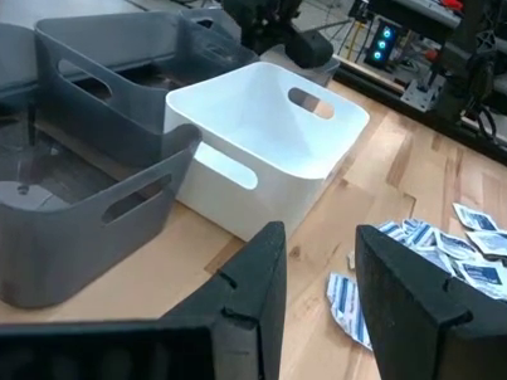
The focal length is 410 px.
- Okay so which is closer to the fingers, the white bin located at column 238, row 161 or the grey bin located at column 30, row 183? Return JSON.
- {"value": "white bin"}
